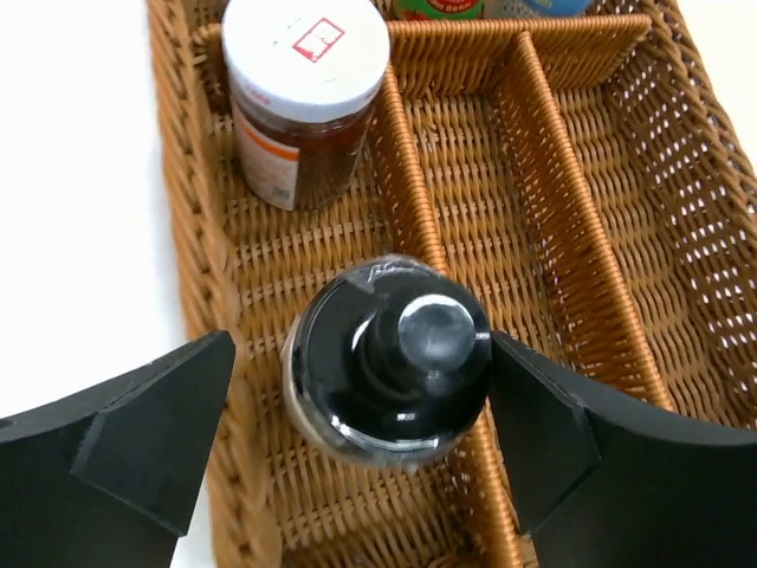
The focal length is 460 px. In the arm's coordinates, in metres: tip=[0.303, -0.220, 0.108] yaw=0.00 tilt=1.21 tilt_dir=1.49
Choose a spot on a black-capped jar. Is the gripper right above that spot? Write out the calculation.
Black-capped jar: at (390, 356)
Spot straight below the gripper: (355, 341)
Error right in the picture: about -0.001 m
Error up in the picture: about -0.014 m
Picture right, in the arm's axes = (cos(yaw), sin(yaw)) = (cos(0.00), sin(0.00)) = (1.000, 0.000)
Picture up, in the arm's axes = (-sin(yaw), cos(yaw)) = (0.000, 1.000)
Move = error right * picture right + error up * picture up = -0.001 * (1.000, 0.000) + (-0.014) * (0.000, 1.000) = (-0.001, -0.014) m
New position = tip + move = (0.303, -0.220) + (-0.001, -0.014) = (0.302, -0.234) m
Distance to move = sqrt((-0.001)^2 + (-0.014)^2) = 0.014 m
Lined up (within 0.02 m)? 0.014 < 0.02, so yes
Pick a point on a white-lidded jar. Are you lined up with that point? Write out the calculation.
White-lidded jar: at (305, 71)
Spot straight below the gripper: (355, 341)
Error right in the picture: about -0.021 m
Error up in the picture: about 0.095 m
Picture right, in the arm's axes = (cos(yaw), sin(yaw)) = (cos(0.00), sin(0.00)) = (1.000, 0.000)
Picture up, in the arm's axes = (-sin(yaw), cos(yaw)) = (0.000, 1.000)
Move = error right * picture right + error up * picture up = -0.021 * (1.000, 0.000) + 0.095 * (0.000, 1.000) = (-0.021, 0.095) m
New position = tip + move = (0.303, -0.220) + (-0.021, 0.095) = (0.282, -0.125) m
Distance to move = sqrt((-0.021)^2 + 0.095^2) = 0.097 m
Lined up (within 0.02 m)? 0.097 >= 0.02, so no
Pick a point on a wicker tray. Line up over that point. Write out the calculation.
Wicker tray: at (189, 178)
Spot straight below the gripper: (355, 341)
Error right in the picture: about -0.065 m
Error up in the picture: about 0.074 m
Picture right, in the arm's axes = (cos(yaw), sin(yaw)) = (cos(0.00), sin(0.00)) = (1.000, 0.000)
Picture up, in the arm's axes = (-sin(yaw), cos(yaw)) = (0.000, 1.000)
Move = error right * picture right + error up * picture up = -0.065 * (1.000, 0.000) + 0.074 * (0.000, 1.000) = (-0.065, 0.074) m
New position = tip + move = (0.303, -0.220) + (-0.065, 0.074) = (0.238, -0.146) m
Distance to move = sqrt((-0.065)^2 + 0.074^2) = 0.098 m
Lined up before moving (within 0.02 m)? 0.098 >= 0.02, so no
